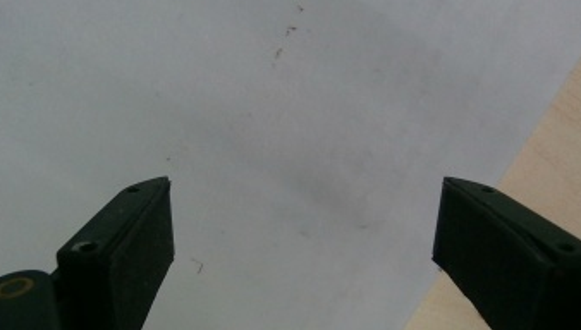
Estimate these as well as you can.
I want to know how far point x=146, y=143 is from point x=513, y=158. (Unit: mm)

165

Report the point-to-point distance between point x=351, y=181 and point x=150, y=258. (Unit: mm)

108

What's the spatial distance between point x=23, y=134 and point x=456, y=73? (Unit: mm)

198

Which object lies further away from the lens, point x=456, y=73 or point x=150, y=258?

point x=456, y=73

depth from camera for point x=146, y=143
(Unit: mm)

168

